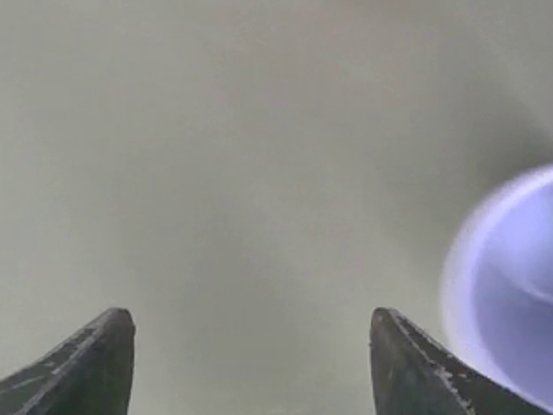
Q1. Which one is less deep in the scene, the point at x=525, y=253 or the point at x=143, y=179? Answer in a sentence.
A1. Checking the point at x=525, y=253 against the point at x=143, y=179, the one with less depth is the point at x=525, y=253.

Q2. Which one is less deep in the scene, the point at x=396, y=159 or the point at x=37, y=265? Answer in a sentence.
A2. Checking the point at x=396, y=159 against the point at x=37, y=265, the one with less depth is the point at x=396, y=159.

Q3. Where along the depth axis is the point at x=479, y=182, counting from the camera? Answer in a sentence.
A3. The point at x=479, y=182 is at a depth of 34.9 centimetres.

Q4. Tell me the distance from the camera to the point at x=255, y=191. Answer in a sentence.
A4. The point at x=255, y=191 lies at roughly 38.4 centimetres from the camera.

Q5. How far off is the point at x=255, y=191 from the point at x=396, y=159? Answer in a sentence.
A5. The real-world distance between the point at x=396, y=159 and the point at x=255, y=191 is approximately 7.9 centimetres.

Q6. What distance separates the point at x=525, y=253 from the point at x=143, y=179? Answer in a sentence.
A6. The Euclidean distance from the point at x=525, y=253 to the point at x=143, y=179 measures 21.3 centimetres.

